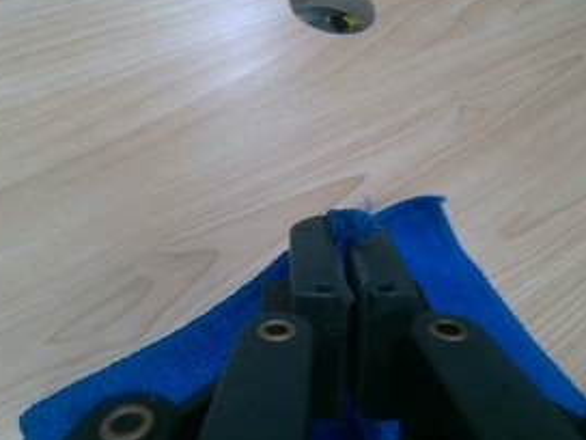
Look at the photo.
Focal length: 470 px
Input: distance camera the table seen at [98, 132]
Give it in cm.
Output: 19.2 centimeters, roughly.
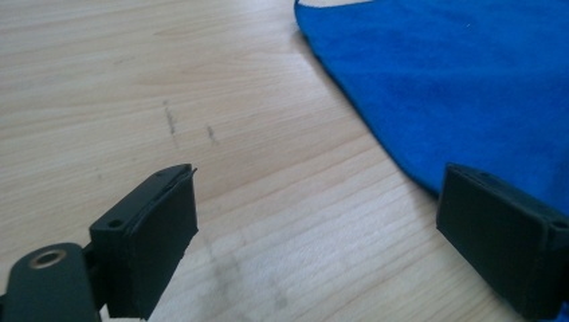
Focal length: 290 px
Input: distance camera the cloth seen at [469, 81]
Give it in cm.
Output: 21.1 centimeters, roughly.
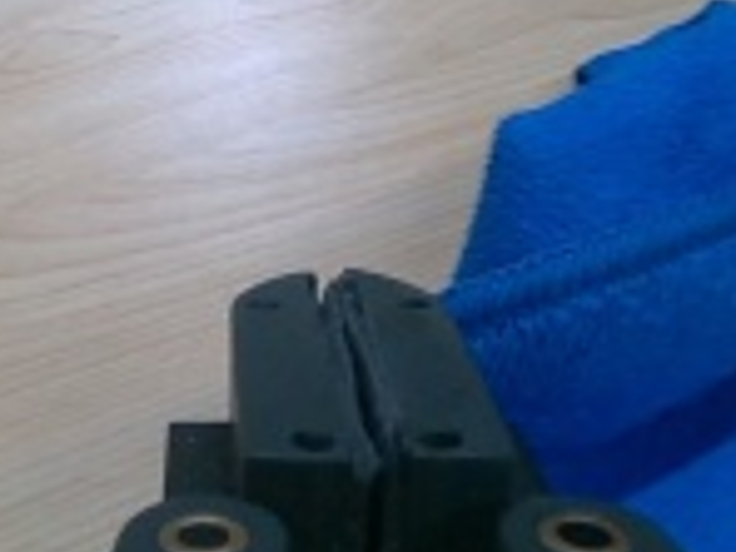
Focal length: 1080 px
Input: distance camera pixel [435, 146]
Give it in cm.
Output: 25.8 centimeters, roughly.
